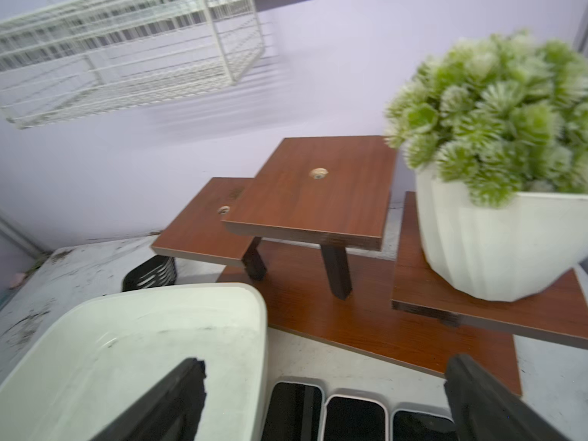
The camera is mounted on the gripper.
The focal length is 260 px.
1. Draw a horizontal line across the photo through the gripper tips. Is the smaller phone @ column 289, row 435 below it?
yes
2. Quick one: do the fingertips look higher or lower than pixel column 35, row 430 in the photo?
higher
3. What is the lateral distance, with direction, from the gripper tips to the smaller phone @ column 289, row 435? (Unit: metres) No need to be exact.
left by 0.04 metres
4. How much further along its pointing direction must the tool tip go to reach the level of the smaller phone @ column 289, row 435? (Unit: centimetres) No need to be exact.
11 centimetres
